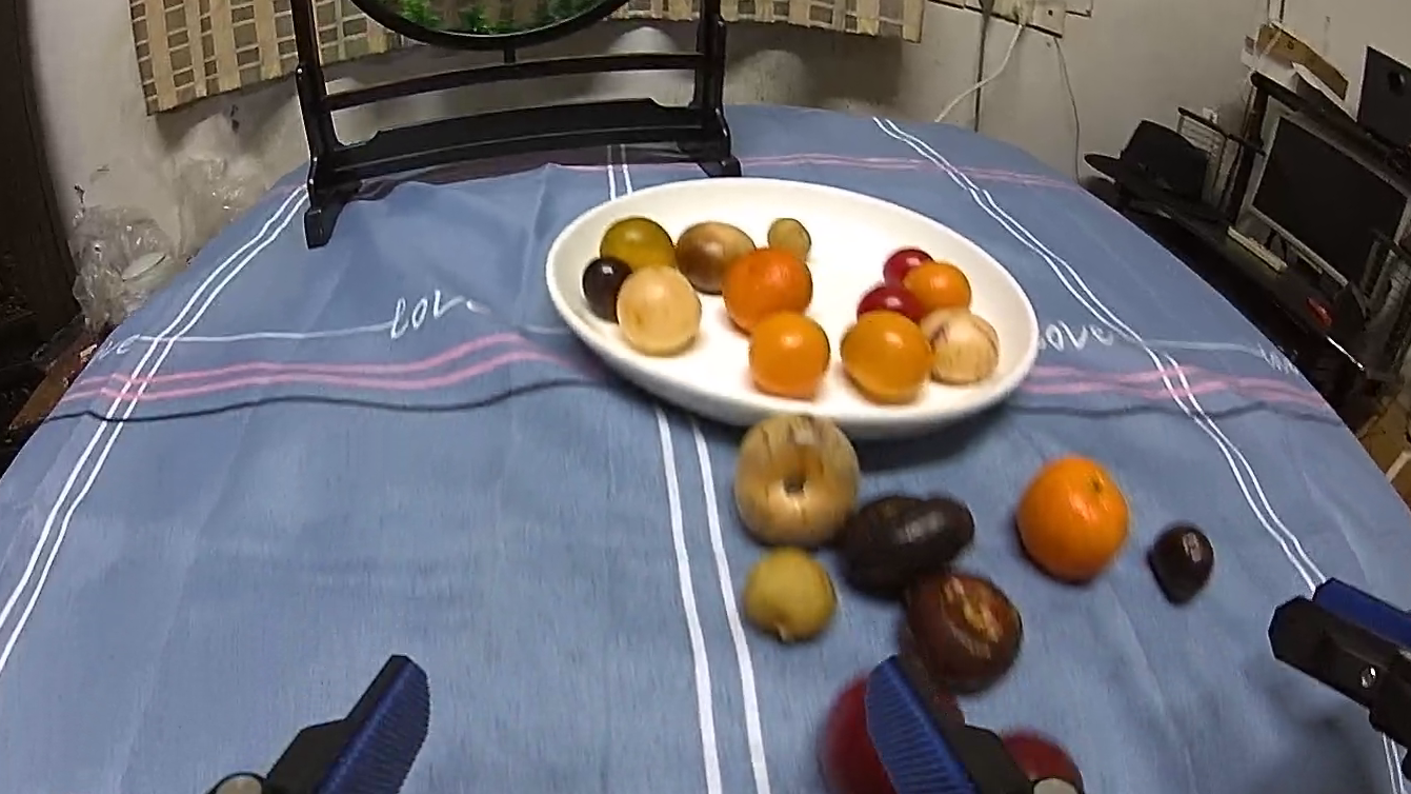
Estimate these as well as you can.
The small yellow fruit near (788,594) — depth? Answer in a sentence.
Seen from the camera, the small yellow fruit near (788,594) lies at a depth of 18.8cm.

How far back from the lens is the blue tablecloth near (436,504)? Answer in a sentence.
From the lens, the blue tablecloth near (436,504) is about 23.9cm away.

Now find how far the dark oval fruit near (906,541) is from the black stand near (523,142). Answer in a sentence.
The distance separating the black stand near (523,142) and the dark oval fruit near (906,541) is roughly 47.3cm.

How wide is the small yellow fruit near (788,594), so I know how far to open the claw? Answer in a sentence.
From the image, the width of the small yellow fruit near (788,594) is estimated at 3.0cm.

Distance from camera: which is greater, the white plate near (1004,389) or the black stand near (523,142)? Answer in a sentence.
As for the white plate near (1004,389) and the black stand near (523,142), the farther away is the black stand.

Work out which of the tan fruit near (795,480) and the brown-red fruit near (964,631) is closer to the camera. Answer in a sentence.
Between the tan fruit near (795,480) and the brown-red fruit near (964,631), the lens is nearest to the brown-red fruit.

